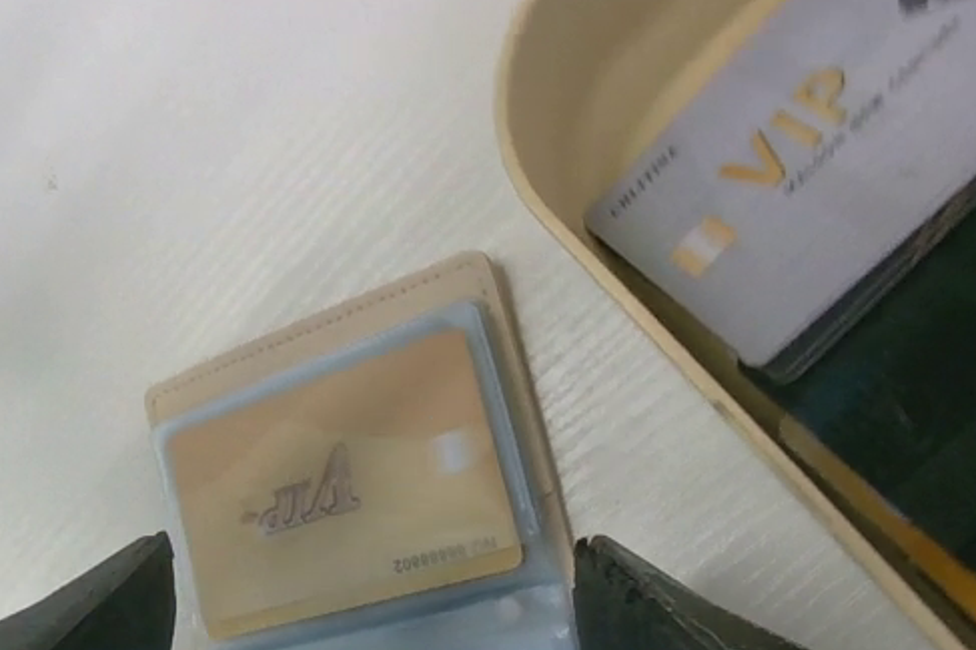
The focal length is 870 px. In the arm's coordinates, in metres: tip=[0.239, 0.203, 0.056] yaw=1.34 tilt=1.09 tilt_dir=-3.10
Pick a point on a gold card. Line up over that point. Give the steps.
Gold card: pixel (339, 490)
Going straight down, the gripper lands at: (470, 556)
Error right in the picture ≈ -0.032 m
Error up in the picture ≈ 0.016 m
Picture right, in the arm's axes = (cos(yaw), sin(yaw)) = (cos(1.34), sin(1.34)) = (0.229, 0.973)
Picture up, in the arm's axes = (-sin(yaw), cos(yaw)) = (-0.973, 0.229)
Move = error right × picture right + error up × picture up = -0.032 × (0.229, 0.973) + 0.016 × (-0.973, 0.229) = (-0.023, -0.027) m
New position = tip + move = (0.239, 0.203) + (-0.023, -0.027) = (0.216, 0.176) m
Distance to move = √((-0.023)² + (-0.027)²) = 0.035 m
Already lined up (within 0.02 m)? 0.035 ≥ 0.02, so no
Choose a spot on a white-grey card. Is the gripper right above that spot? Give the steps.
White-grey card: pixel (900, 71)
Going straight down, the gripper lands at: (470, 556)
Error right in the picture ≈ 0.088 m
Error up in the picture ≈ 0.084 m
Picture right, in the arm's axes = (cos(yaw), sin(yaw)) = (cos(1.34), sin(1.34)) = (0.229, 0.973)
Picture up, in the arm's axes = (-sin(yaw), cos(yaw)) = (-0.973, 0.229)
Move = error right × picture right + error up × picture up = 0.088 × (0.229, 0.973) + 0.084 × (-0.973, 0.229) = (-0.062, 0.105) m
New position = tip + move = (0.239, 0.203) + (-0.062, 0.105) = (0.177, 0.308) m
Distance to move = √((-0.062)² + 0.105²) = 0.122 m
Lined up (within 0.02 m)? 0.122 ≥ 0.02, so no
